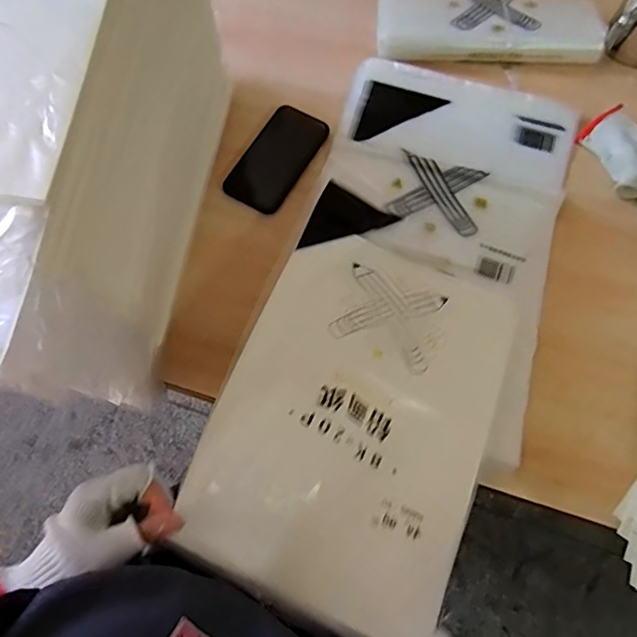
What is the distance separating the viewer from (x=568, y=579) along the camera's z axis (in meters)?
1.224

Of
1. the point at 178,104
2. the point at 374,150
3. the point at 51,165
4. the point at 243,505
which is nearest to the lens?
the point at 51,165

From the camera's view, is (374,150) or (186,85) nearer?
(186,85)

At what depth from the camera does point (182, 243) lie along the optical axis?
560 mm

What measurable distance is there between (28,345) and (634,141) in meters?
0.699

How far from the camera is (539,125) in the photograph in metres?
0.656

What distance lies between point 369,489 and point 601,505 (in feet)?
0.838

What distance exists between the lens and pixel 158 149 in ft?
1.512

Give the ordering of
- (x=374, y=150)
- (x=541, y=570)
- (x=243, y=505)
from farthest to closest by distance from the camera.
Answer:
1. (x=541, y=570)
2. (x=374, y=150)
3. (x=243, y=505)

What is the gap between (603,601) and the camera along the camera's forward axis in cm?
120.7

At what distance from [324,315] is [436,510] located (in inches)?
8.29

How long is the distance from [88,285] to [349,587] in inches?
12.08

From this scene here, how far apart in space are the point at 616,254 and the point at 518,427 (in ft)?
0.851

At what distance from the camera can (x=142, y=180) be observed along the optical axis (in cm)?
42.5

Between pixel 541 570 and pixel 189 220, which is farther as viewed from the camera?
pixel 541 570

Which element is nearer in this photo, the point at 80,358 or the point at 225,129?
the point at 80,358

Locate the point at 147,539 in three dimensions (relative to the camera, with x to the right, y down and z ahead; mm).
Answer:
(-130, 168, 387)

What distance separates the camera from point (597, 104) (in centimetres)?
68.0

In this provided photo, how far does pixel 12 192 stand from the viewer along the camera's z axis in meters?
0.263

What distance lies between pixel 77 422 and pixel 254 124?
1005mm

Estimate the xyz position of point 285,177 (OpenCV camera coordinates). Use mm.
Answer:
(-41, -177, 640)

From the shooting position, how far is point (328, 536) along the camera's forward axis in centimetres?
42.8

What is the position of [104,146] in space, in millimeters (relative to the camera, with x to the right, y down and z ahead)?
(-149, -121, 353)
